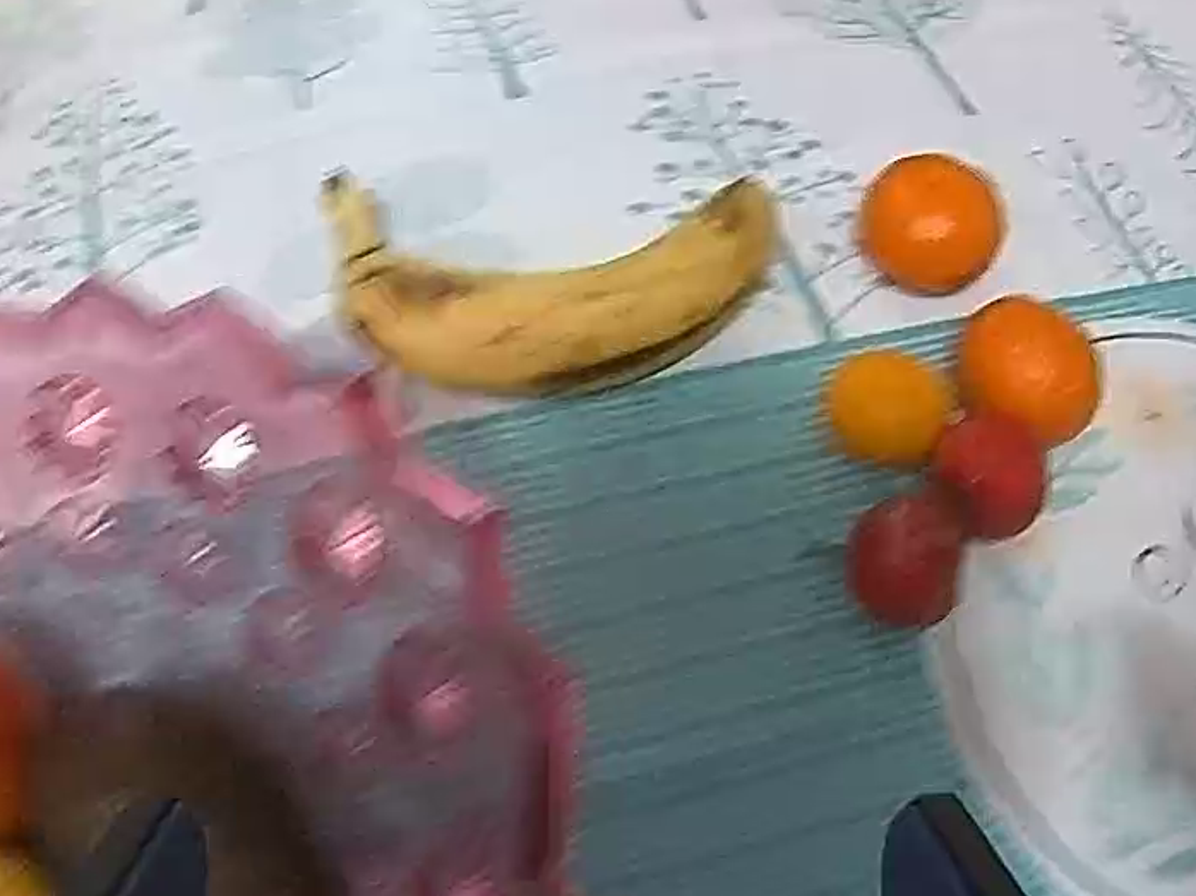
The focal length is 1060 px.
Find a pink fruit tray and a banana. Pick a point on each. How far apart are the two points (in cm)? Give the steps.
Pink fruit tray: pixel (95, 482), depth ≈ 26.5 cm
Banana: pixel (590, 328), depth ≈ 28.3 cm
Offset in the image plane ≈ 13.9 cm
Depth offset = 28.3 - 26.5 = 1.8 cm
Total distance = sqrt(offset in the image plane^2 + depth offset^2) = sqrt(13.9^2 + 1.8^2) = 14.0 cm
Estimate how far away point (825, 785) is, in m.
0.254
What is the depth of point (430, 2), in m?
0.395
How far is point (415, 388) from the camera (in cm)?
31.1
